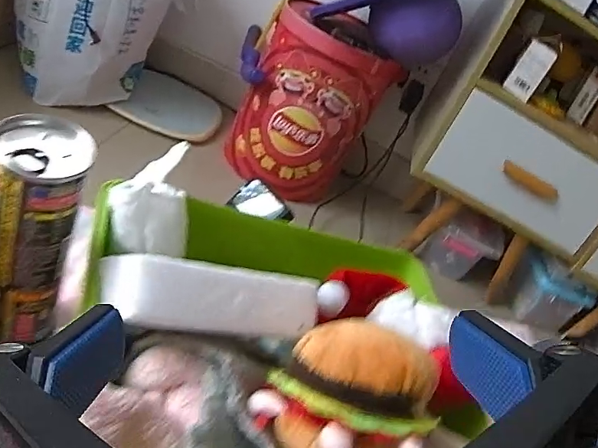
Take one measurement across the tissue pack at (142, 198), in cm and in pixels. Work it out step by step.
Real size ~ 4.7 cm
Endpoints: (109, 197), (185, 200)
Apparent size = sqrt((185 - 109)**2 + (200 - 197)**2) = 76 px
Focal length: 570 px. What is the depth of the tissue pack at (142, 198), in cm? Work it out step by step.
Depth = focal length * real size / apparent size = 570 * 4.7 / 76 = 35.2 cm
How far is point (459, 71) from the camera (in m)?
1.03
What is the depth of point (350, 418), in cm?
22.5
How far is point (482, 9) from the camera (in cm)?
104.3
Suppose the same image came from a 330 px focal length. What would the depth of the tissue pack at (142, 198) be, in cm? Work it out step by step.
Depth = focal length * real size / apparent size = 330 * 4.7 / 76 = 20.4 cm
